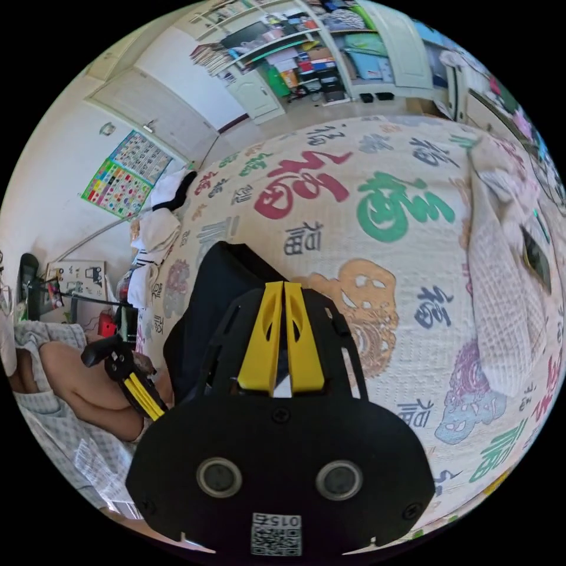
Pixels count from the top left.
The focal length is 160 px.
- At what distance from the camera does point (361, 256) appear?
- 23.3 cm
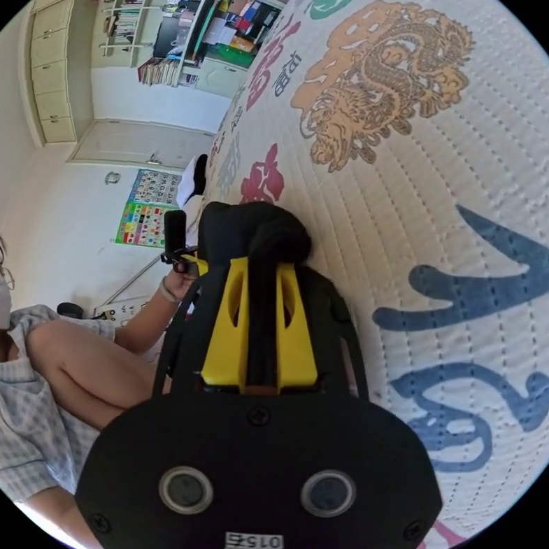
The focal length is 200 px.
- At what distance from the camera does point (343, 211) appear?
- 11.2 cm
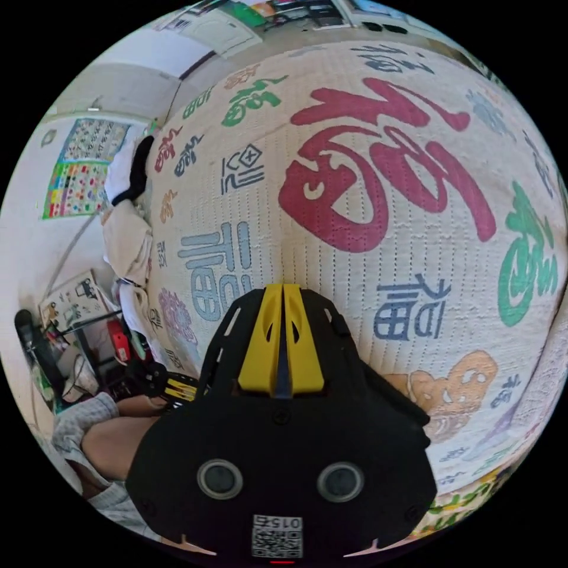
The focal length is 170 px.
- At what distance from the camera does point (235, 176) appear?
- 17.5 cm
